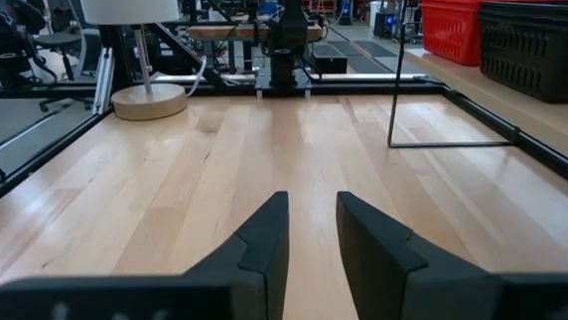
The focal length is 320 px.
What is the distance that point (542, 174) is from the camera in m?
0.444

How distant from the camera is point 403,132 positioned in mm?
565

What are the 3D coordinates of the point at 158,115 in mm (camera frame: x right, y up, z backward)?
(-245, 86, -626)

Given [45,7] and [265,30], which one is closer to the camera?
[265,30]

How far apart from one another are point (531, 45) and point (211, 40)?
1.955 m

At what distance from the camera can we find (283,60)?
0.728 meters

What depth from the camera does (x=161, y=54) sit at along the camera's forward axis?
882 mm

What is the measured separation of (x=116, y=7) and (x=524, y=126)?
0.607 metres

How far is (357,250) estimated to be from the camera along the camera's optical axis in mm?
84

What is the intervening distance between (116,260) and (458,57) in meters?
0.422

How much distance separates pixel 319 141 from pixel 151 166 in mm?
262

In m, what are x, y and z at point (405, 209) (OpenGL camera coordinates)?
(0.143, -0.058, -0.376)

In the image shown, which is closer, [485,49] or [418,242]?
[418,242]

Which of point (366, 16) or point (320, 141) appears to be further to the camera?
point (366, 16)

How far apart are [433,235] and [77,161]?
49.0 cm

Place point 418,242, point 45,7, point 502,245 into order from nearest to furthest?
point 418,242 < point 502,245 < point 45,7

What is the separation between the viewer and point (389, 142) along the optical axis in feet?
1.697

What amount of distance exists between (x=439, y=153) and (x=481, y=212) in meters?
0.146

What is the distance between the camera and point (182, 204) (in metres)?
0.383

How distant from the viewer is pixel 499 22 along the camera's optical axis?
0.914 feet

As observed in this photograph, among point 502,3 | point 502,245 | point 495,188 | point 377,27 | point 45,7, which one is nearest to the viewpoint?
point 502,3

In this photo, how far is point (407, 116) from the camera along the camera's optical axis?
2.074ft

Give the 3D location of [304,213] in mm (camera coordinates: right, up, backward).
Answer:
(23, -61, -370)
